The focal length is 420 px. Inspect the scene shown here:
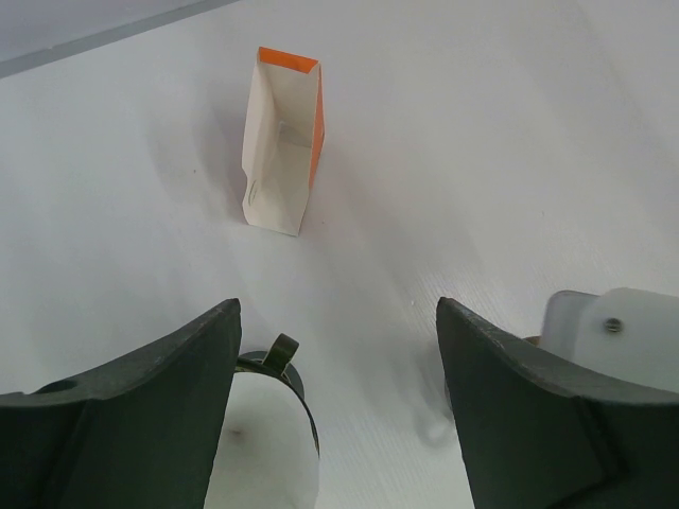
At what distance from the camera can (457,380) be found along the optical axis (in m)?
0.123

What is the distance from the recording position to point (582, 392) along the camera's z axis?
0.065 meters

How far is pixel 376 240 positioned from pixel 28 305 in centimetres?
36.3

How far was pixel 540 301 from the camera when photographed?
1.526ft

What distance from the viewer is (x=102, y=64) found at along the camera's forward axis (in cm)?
46.4

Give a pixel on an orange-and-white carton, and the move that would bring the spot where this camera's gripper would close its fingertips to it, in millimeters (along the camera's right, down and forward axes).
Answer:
[281, 143], offset (-67, -145, 312)

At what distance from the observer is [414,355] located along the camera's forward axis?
1.449 feet

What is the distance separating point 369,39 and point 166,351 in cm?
50.3

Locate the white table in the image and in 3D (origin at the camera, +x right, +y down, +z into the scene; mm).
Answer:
(509,127), at (202, -157, 498)

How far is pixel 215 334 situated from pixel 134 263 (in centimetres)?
36.1

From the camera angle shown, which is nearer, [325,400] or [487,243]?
[325,400]

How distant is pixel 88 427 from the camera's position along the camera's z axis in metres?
0.061

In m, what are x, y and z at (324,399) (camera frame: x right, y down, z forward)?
(-0.020, 0.145, 0.426)

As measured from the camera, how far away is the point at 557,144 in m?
0.501

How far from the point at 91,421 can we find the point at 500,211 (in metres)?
0.478

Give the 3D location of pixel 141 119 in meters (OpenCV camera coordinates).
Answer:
(-0.224, -0.154, 0.457)

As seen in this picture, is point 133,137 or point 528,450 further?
point 133,137

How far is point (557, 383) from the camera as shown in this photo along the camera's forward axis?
7.3 cm
